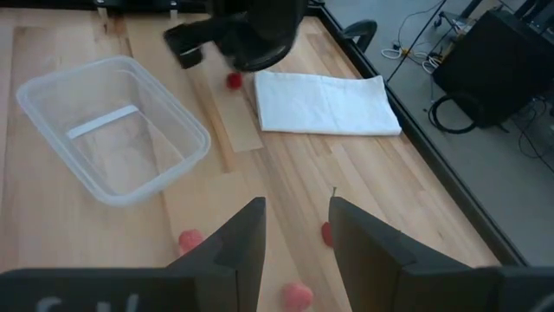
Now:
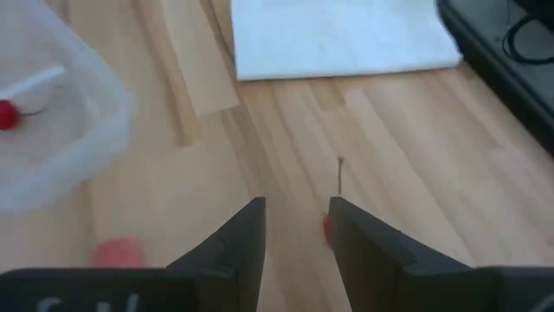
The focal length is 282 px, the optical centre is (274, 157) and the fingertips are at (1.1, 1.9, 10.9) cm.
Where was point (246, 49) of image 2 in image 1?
[267, 109]
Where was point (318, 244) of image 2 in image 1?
[320, 247]
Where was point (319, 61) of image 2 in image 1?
[314, 123]
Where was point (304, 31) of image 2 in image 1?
[303, 101]
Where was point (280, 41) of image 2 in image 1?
[288, 106]
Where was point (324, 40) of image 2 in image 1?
[316, 108]
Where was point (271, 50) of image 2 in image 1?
[283, 112]
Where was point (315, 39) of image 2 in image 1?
[311, 107]
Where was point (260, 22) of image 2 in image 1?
[275, 92]
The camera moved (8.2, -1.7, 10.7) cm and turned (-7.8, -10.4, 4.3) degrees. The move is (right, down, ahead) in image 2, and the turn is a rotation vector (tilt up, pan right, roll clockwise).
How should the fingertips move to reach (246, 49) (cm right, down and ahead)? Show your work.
Match in image 1: (267, 109)
Lens distortion: small
Corrected for the turn = (267, 109) rotated by (7.8, 10.4, -4.3) degrees = (314, 66)
Parallax in x = 314 − 246 = 68 px
Pixels from centre = 314 − 274 = 40 px
Depth = (focal length × move right − pixels from centre × move ahead) ÷ parallax = (282 × 8.2 − 40 × 10.7) ÷ 68 = (2312.4 − 428) ÷ 68 = 1884.4 ÷ 68 = 27.7 cm
Right of the camera = (x − centre x) × depth ÷ focal length = (246 − 274) × 27.7 ÷ 282 = -2.8 cm
Down from the camera = (y − centre y) × depth ÷ focal length = (49 − 157) × 27.7 ÷ 282 = -10.6 cm
Offset = (right, down, depth) − fingertips = (-2.8, -10.6, 27.7) − (1.1, 1.9, 10.9) = (-3.9, -12.5, 16.8) cm
If I closed now, would that point be between the fingertips? no
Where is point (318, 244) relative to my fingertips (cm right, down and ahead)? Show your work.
Match in image 1: (320, 247)
Lens distortion: small
Corrected for the turn = (320, 247) rotated by (7.8, 10.4, -4.3) degrees = (378, 204)
Parallax in x = 378 − 318 = 60 px
Pixels from centre = 378 − 274 = 104 px
Depth = (focal length × move right − pixels from centre × move ahead) ÷ parallax = (282 × 8.2 − 104 × 10.7) ÷ 60 = (2312.4 − 1112.8) ÷ 60 = 1199.6 ÷ 60 = 20.0 cm
Right of the camera = (x − centre x) × depth ÷ focal length = (318 − 274) × 20.0 ÷ 282 = 3.1 cm
Down from the camera = (y − centre y) × depth ÷ focal length = (244 − 157) × 20.0 ÷ 282 = 6.2 cm
Offset = (right, down, depth) − fingertips = (3.1, 6.2, 20.0) − (1.1, 1.9, 10.9) = (2.0, 4.3, 9.1) cm
If I closed now, would that point be between the fingertips? no
